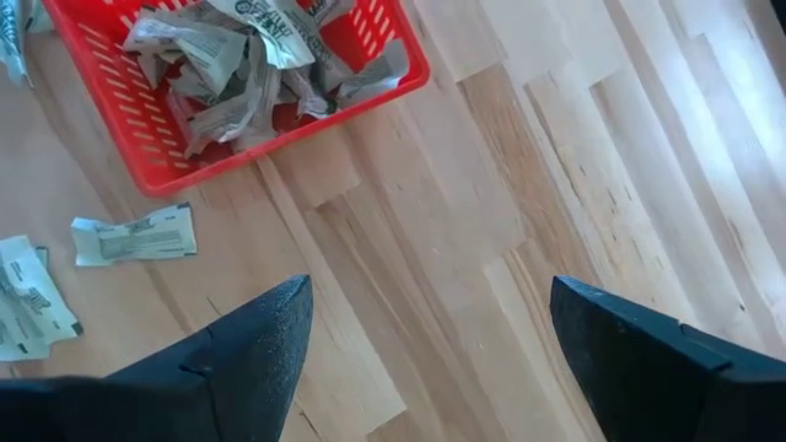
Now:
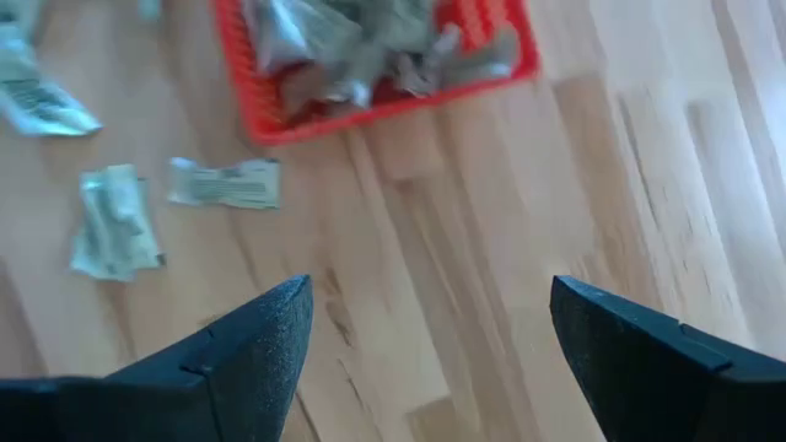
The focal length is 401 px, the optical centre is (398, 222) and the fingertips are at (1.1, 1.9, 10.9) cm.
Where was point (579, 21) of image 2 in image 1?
[473, 19]
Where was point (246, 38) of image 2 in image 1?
[128, 85]
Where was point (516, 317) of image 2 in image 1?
[459, 319]
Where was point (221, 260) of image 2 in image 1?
[145, 317]
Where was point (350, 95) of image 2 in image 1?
[248, 129]
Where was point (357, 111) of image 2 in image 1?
[261, 141]
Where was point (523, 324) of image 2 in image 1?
[467, 324]
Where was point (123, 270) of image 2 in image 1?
[37, 347]
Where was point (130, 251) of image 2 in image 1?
[41, 325]
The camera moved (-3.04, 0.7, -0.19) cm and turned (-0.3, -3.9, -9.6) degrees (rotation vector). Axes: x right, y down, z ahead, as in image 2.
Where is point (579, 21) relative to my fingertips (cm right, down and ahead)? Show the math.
Same point in image 1: (473, 19)
Lens distortion: small
Corrected for the turn = (473, 19) rotated by (0.3, 3.9, 9.6) degrees = (536, 31)
Shift in x = 536 − 579 = -43 px
Pixels from centre = 536 − 398 = 138 px
Depth = (focal length × move right − pixels from centre × move ahead) / shift = (401 × (-3.04) − 138 × (-0.19)) / (-43) = (-1219.04 − (-26.22)) / (-43) = -1192.82 / (-43) = 27.7 cm
Right of the camera ≈ 12.6 cm
Down from the camera ≈ -14.1 cm
From the fingertips = (right, down, depth) − fingertips = (12.6, -14.1, 27.7) − (1.1, 1.9, 10.9) = (11.5, -16.0, 16.8) cm
If I closed now, would that point be between the fingertips? no
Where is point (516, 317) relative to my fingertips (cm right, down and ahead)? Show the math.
Same point in image 1: (459, 319)
Lens distortion: small
Corrected for the turn = (459, 319) rotated by (0.3, 3.9, 9.6) degrees = (470, 329)
Shift in x = 470 − 516 = -46 px
Pixels from centre = 470 − 398 = 72 px
Depth = (focal length × move right − pixels from centre × move ahead) / shift = (401 × (-3.04) − 72 × (-0.19)) / (-46) = (-1219.04 − (-13.68)) / (-46) = -1205.36 / (-46) = 26.2 cm
Right of the camera = (x − centre x) × depth / focal length = (516 − 398) × 26.2 / 401 = 7.7 cm
Down from the camera = (y − centre y) × depth / focal length = (317 − 222) × 26.2 / 401 = 6.2 cm
From the fingertips = (right, down, depth) − fingertips = (7.7, 6.2, 26.2) − (1.1, 1.9, 10.9) = (6.6, 4.3, 15.3) cm
If I closed now, would that point be between the fingertips? no
